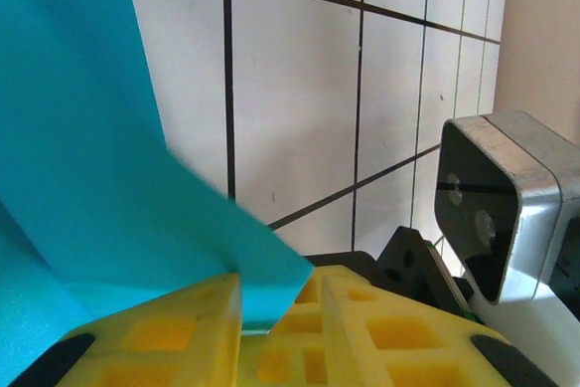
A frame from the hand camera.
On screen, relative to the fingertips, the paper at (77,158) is higher.
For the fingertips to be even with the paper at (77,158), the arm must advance 1 cm.
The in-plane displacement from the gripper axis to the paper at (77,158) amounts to 5 cm left and 3 cm up.
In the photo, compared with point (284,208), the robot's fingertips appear lower.
